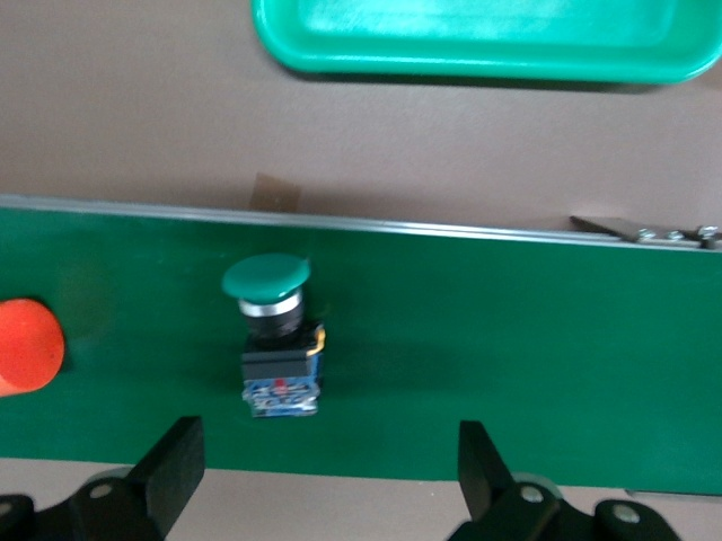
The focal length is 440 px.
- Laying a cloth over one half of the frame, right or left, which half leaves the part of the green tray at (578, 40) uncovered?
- Left
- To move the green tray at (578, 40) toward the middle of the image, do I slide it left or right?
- Left
